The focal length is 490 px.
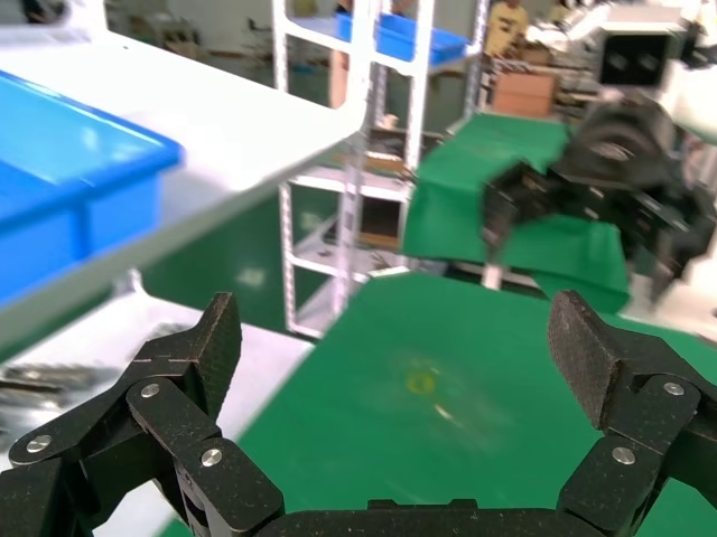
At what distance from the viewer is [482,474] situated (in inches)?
19.66

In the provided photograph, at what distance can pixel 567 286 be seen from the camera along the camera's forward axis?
1.41 metres

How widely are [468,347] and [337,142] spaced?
0.33m

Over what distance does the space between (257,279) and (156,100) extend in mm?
1807

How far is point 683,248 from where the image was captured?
0.30 meters

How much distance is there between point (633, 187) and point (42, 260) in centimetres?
34.7

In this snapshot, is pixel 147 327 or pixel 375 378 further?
pixel 147 327

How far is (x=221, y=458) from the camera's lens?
0.09m

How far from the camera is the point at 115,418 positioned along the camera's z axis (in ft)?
0.34

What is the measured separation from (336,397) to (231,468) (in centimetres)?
50.6

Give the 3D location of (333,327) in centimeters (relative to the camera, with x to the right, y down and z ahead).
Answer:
(-3.6, 8.5, 69.9)

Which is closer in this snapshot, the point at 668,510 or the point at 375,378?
the point at 668,510

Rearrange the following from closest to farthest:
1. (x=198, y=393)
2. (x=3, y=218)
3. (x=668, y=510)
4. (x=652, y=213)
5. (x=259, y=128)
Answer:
(x=198, y=393), (x=3, y=218), (x=652, y=213), (x=668, y=510), (x=259, y=128)

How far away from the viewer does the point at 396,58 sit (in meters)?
1.40

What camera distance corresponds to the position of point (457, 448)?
527 mm

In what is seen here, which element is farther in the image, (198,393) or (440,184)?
(440,184)

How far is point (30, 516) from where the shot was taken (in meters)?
0.08

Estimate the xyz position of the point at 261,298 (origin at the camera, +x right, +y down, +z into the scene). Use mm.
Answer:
(-448, 138, 2251)

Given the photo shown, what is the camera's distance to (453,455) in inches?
20.35

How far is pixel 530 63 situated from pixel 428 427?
359.7 cm

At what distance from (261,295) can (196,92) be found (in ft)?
5.41

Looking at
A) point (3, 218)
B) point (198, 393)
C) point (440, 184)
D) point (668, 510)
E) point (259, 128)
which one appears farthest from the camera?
point (440, 184)

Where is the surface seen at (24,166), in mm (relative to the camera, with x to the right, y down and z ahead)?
(-264, -81, 382)
